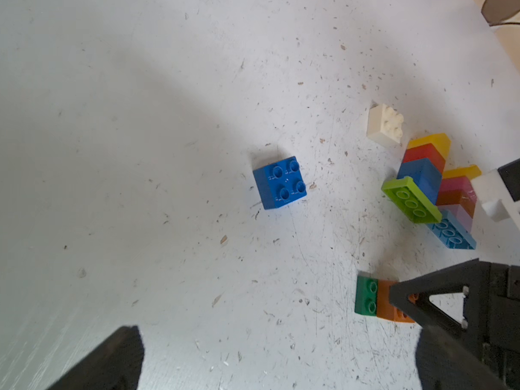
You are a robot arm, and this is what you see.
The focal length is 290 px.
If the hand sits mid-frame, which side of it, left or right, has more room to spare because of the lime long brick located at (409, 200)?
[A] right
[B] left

[B] left

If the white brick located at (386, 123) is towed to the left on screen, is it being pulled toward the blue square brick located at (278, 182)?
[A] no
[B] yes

[B] yes

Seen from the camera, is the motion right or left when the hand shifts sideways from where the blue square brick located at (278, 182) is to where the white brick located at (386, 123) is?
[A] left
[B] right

[B] right

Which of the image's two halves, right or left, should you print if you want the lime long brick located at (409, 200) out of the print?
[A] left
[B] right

[A] left

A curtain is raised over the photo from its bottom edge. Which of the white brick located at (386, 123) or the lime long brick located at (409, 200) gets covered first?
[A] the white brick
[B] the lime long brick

[B] the lime long brick

